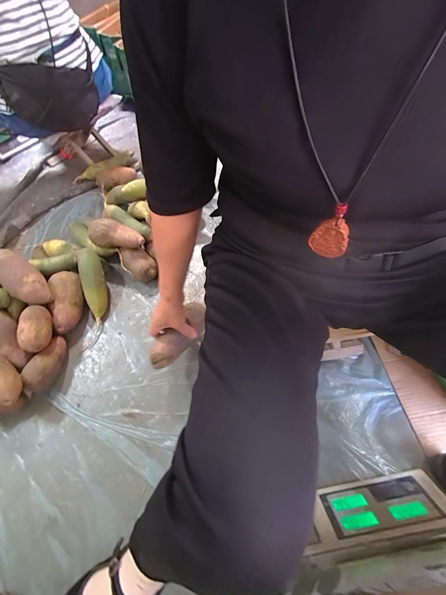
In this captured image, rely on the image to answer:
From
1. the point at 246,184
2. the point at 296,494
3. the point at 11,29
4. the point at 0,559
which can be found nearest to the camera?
the point at 296,494

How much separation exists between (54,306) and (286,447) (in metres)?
0.679

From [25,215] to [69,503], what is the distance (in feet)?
2.982

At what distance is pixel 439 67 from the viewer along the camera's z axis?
0.474ft

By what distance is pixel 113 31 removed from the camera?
1.217m

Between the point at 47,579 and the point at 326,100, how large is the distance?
2.597 feet

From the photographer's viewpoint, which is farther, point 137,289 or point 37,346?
point 137,289

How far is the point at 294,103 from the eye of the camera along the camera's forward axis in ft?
0.566

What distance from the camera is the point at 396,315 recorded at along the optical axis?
344mm

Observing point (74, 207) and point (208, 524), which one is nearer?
point (208, 524)

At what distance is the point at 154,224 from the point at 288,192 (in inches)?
10.41

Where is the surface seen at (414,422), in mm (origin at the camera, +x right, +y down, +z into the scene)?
(405, 266, 564)

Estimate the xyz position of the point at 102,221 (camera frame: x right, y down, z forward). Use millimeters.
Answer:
(-332, -207, 735)

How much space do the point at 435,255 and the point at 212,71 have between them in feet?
0.952

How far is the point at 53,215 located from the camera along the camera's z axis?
965 millimetres

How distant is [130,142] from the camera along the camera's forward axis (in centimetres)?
118.2

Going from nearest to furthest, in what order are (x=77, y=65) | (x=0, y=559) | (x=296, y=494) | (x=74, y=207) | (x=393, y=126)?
(x=393, y=126) < (x=296, y=494) < (x=0, y=559) < (x=77, y=65) < (x=74, y=207)

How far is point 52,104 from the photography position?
0.767 meters

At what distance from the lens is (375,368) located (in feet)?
2.046

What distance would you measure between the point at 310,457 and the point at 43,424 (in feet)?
2.119

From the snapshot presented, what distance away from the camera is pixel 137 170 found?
3.422 ft

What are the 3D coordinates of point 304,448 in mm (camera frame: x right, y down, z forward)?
(66, 124, 218)

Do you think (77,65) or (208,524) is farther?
(77,65)
